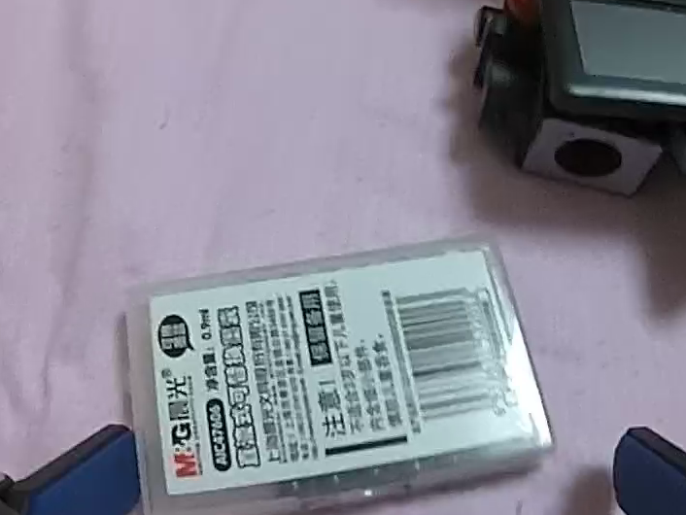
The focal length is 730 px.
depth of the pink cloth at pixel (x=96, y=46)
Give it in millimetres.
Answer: About 203 millimetres.
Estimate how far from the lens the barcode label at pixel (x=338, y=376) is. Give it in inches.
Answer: About 6.0 inches.
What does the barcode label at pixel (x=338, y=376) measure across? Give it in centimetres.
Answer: About 4.7 centimetres.
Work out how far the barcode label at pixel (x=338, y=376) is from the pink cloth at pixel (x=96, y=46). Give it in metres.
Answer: About 0.129 metres.
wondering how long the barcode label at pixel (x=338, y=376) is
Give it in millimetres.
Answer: About 82 millimetres.
